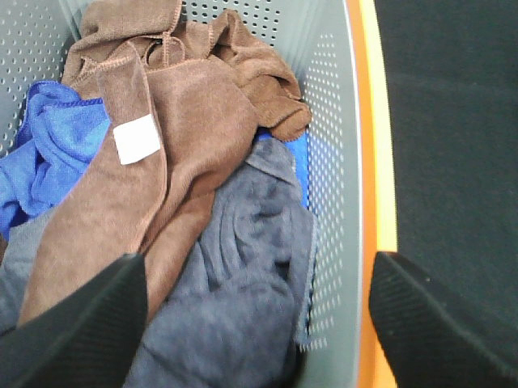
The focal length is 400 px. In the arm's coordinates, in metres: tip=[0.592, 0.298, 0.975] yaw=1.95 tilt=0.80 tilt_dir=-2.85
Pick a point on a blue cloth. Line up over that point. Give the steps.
Blue cloth: pixel (61, 133)
Spot straight below the gripper: (229, 323)
Error right in the image: about -0.136 m
Error up in the image: about 0.140 m
Image right, in the arm's axes = (cos(yaw), sin(yaw)) = (cos(1.95), sin(1.95)) = (-0.370, 0.929)
Image up, in the arm's axes = (-sin(yaw), cos(yaw)) = (-0.929, -0.370)
Move = error right * image right + error up * image up = -0.136 * (-0.370, 0.929) + 0.140 * (-0.929, -0.370) = (-0.080, -0.178) m
New position = tip + move = (0.592, 0.298) + (-0.080, -0.178) = (0.512, 0.120) m
Length of the move = sqrt((-0.080)^2 + (-0.178)^2) = 0.195 m
Lined up before the move (within 0.02 m)? 0.195 >= 0.02, so no
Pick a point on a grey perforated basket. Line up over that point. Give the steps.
Grey perforated basket: pixel (310, 30)
Spot straight below the gripper: (229, 323)
Error right in the image: about 0.066 m
Error up in the image: about 0.259 m
Image right, in the arm's axes = (cos(yaw), sin(yaw)) = (cos(1.95), sin(1.95)) = (-0.370, 0.929)
Image up, in the arm's axes = (-sin(yaw), cos(yaw)) = (-0.929, -0.370)
Move = error right * image right + error up * image up = 0.066 * (-0.370, 0.929) + 0.259 * (-0.929, -0.370) = (-0.265, -0.035) m
New position = tip + move = (0.592, 0.298) + (-0.265, -0.035) = (0.327, 0.263) m
Length of the move = sqrt((-0.265)^2 + (-0.035)^2) = 0.267 m
Lined up before the move (within 0.02 m)? 0.267 >= 0.02, so no
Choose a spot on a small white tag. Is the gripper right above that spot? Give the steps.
Small white tag: pixel (137, 141)
Spot straight below the gripper: (229, 323)
Error right in the image: about -0.070 m
Error up in the image: about 0.118 m
Image right, in the arm's axes = (cos(yaw), sin(yaw)) = (cos(1.95), sin(1.95)) = (-0.370, 0.929)
Image up, in the arm's axes = (-sin(yaw), cos(yaw)) = (-0.929, -0.370)
Move = error right * image right + error up * image up = -0.070 * (-0.370, 0.929) + 0.118 * (-0.929, -0.370) = (-0.084, -0.109) m
New position = tip + move = (0.592, 0.298) + (-0.084, -0.109) = (0.508, 0.189) m
Length of the move = sqrt((-0.084)^2 + (-0.109)^2) = 0.138 m
Lined up (within 0.02 m)? 0.138 >= 0.02, so no
